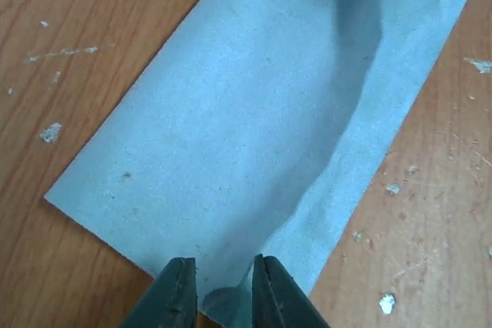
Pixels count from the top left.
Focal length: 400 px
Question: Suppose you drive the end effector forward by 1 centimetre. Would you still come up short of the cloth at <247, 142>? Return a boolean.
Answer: True

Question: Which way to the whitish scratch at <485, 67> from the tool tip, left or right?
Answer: Right, I think.

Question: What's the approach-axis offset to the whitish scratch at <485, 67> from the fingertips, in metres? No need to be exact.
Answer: About 0.05 metres along the axis.

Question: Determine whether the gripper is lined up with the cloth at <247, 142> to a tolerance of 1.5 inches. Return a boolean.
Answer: True

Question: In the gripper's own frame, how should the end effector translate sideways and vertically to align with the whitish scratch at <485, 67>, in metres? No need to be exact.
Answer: Move 0.08 metres to the right and 0.04 metres up.

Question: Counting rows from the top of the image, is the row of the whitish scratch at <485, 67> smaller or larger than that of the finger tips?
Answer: The row number is smaller for the whitish scratch at <485, 67>.

